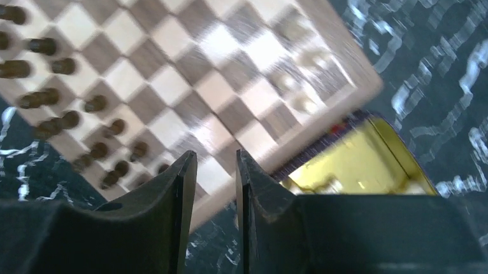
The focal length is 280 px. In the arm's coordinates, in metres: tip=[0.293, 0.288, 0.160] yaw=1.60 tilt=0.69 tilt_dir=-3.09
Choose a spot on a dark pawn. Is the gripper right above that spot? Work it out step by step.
Dark pawn: pixel (11, 13)
Where the gripper would land: (221, 119)
Offset right in the image ≈ -0.169 m
Offset up in the image ≈ 0.092 m
Image right, in the arm's axes = (cos(yaw), sin(yaw)) = (cos(1.60), sin(1.60)) = (-0.029, 1.000)
Image up, in the arm's axes = (-sin(yaw), cos(yaw)) = (-1.000, -0.029)
Move = offset right × image right + offset up × image up = -0.169 × (-0.029, 1.000) + 0.092 × (-1.000, -0.029) = (-0.087, -0.172) m
New position = tip + move = (0.293, 0.288) + (-0.087, -0.172) = (0.206, 0.116) m
Distance to move = √((-0.087)² + (-0.172)²) = 0.193 m
Lined up (within 0.02 m)? 0.193 ≥ 0.02, so no
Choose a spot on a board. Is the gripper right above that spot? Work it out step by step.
Board: pixel (180, 40)
Where the gripper would land: (221, 119)
Offset right in the image ≈ -0.036 m
Offset up in the image ≈ 0.073 m
Image right, in the arm's axes = (cos(yaw), sin(yaw)) = (cos(1.60), sin(1.60)) = (-0.029, 1.000)
Image up, in the arm's axes = (-sin(yaw), cos(yaw)) = (-1.000, -0.029)
Move = offset right × image right + offset up × image up = -0.036 × (-0.029, 1.000) + 0.073 × (-1.000, -0.029) = (-0.072, -0.038) m
New position = tip + move = (0.293, 0.288) + (-0.072, -0.038) = (0.221, 0.250) m
Distance to move = √((-0.072)² + (-0.038)²) = 0.081 m
Lined up (within 0.02 m)? 0.081 ≥ 0.02, so no
